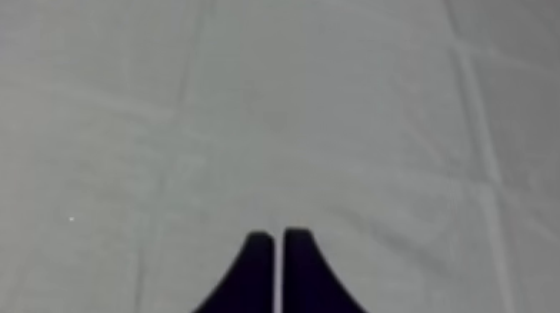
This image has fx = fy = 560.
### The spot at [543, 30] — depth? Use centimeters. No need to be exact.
54 centimeters, roughly.

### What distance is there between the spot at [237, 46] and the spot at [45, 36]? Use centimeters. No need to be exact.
The distance is about 14 centimeters.

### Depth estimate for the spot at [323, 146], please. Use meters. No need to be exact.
It's about 0.36 meters away.

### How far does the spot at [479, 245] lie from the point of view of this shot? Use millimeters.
Close to 332 millimeters.

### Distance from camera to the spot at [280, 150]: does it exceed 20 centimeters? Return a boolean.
true

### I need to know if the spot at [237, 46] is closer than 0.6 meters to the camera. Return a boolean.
true

